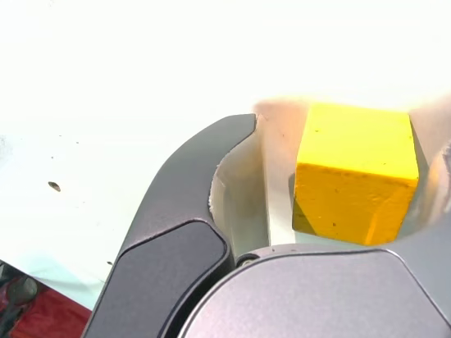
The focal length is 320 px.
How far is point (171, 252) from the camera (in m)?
0.07
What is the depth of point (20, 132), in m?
0.21
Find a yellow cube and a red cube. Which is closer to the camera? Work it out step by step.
Yellow cube: pixel (354, 171), depth ~ 10.1 cm
Red cube: pixel (37, 319), depth ~ 129.7 cm
Comparison: 10.1 < 129.7
Answer: yellow cube
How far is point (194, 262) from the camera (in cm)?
6.5
